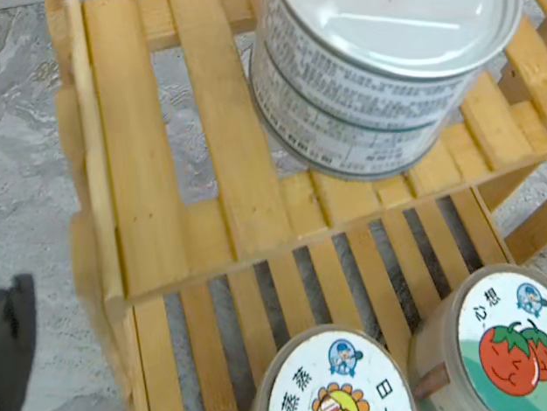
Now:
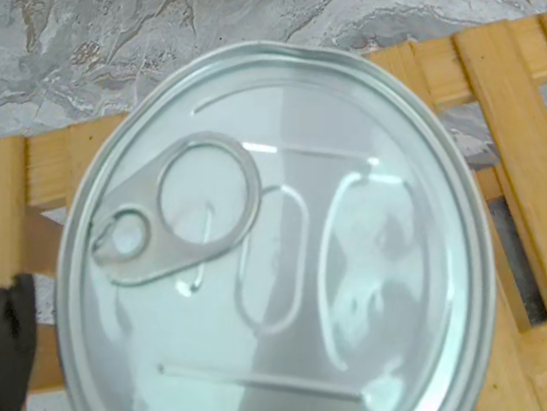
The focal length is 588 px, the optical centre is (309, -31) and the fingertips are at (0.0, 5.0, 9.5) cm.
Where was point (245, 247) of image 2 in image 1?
out of view
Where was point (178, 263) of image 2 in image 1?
out of view
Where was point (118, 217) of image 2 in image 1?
out of view
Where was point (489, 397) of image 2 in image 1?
[496, 136]
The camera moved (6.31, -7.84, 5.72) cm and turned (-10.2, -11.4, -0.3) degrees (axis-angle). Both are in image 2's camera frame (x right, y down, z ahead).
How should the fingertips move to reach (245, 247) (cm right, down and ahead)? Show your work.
In image 1: out of view, so can't triangulate
Depth by eye ≈ 10.4 cm
Right of the camera ≈ -1.1 cm
Down from the camera ≈ 4.6 cm
Offset = (right, down, depth) - fingertips = (-1.1, 4.6, 10.4) - (0.0, 5.0, 9.5) = (-1.1, -0.4, 0.9) cm
Between the fingers? maybe
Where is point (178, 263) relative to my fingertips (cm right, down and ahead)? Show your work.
In image 1: out of view, so can't triangulate
Depth by eye ≈ 10.2 cm
Right of the camera ≈ -2.3 cm
Down from the camera ≈ 4.8 cm
Offset = (right, down, depth) - fingertips = (-2.3, 4.8, 10.2) - (0.0, 5.0, 9.5) = (-2.3, -0.2, 0.7) cm
Between the fingers? maybe
